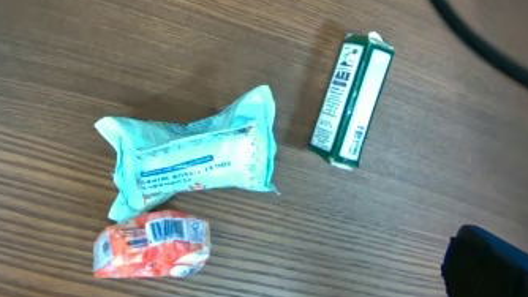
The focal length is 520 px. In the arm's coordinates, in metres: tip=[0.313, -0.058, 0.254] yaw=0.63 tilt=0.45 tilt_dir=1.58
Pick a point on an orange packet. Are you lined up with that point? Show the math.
Orange packet: pixel (152, 247)
Where the gripper would land: (86, 86)
Gap right in the image ≈ 0.037 m
Gap up in the image ≈ -0.099 m
Image right, in the arm's axes = (cos(yaw), sin(yaw)) = (cos(0.63), sin(0.63)) = (0.808, 0.589)
Image up, in the arm's axes = (-sin(yaw), cos(yaw)) = (-0.589, 0.808)
Move = gap right * image right + gap up * image up = 0.037 * (0.808, 0.589) + (-0.099) * (-0.589, 0.808) = (0.088, -0.058) m
Target = tip + move = (0.313, -0.058) + (0.088, -0.058) = (0.401, -0.116) m
Distance to move = sqrt(0.088^2 + (-0.058)^2) = 0.105 m
Lined up (within 0.02 m)? 0.105 >= 0.02, so no
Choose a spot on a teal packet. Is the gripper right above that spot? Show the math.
Teal packet: pixel (212, 152)
Where the gripper would land: (86, 86)
Gap right in the image ≈ 0.077 m
Gap up in the image ≈ -0.040 m
Image right, in the arm's axes = (cos(yaw), sin(yaw)) = (cos(0.63), sin(0.63)) = (0.808, 0.589)
Image up, in the arm's axes = (-sin(yaw), cos(yaw)) = (-0.589, 0.808)
Move = gap right * image right + gap up * image up = 0.077 * (0.808, 0.589) + (-0.040) * (-0.589, 0.808) = (0.086, 0.013) m
Target = tip + move = (0.313, -0.058) + (0.086, 0.013) = (0.399, -0.045) m
Distance to move = sqrt(0.086^2 + 0.013^2) = 0.087 m
Lined up (within 0.02 m)? 0.087 >= 0.02, so no
